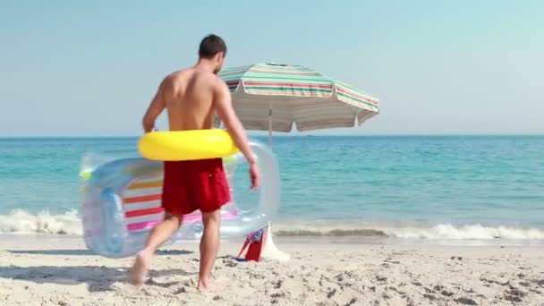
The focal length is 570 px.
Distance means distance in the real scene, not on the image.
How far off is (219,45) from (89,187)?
4.16 feet

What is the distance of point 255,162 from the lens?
10.9ft

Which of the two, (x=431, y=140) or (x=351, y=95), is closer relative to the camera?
(x=351, y=95)

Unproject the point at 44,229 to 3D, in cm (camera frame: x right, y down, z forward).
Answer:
(-336, 113, 845)

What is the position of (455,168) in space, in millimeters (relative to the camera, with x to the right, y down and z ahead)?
(6326, 539, 19734)

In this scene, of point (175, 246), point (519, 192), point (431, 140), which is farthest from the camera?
point (431, 140)

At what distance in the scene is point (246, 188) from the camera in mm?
13062

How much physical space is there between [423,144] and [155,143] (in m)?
50.3

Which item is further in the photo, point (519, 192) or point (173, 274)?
point (519, 192)

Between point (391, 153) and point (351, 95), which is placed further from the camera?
point (391, 153)

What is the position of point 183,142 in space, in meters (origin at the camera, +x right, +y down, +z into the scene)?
(-0.48, -0.06, 3.11)

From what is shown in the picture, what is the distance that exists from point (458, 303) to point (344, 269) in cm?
118

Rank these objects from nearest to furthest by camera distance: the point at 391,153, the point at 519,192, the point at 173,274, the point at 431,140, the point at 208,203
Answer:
the point at 208,203 < the point at 173,274 < the point at 519,192 < the point at 391,153 < the point at 431,140

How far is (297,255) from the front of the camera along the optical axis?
224 inches

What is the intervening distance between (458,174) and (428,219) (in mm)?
8888

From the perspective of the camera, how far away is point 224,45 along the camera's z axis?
11.0 ft

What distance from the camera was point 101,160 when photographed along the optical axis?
3768 mm

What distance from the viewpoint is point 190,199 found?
3.23 meters

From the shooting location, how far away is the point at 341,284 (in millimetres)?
3709

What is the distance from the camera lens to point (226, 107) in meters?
3.21

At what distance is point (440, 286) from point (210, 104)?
1.93 metres

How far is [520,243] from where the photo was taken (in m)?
7.31

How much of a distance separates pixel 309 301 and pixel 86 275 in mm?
1679
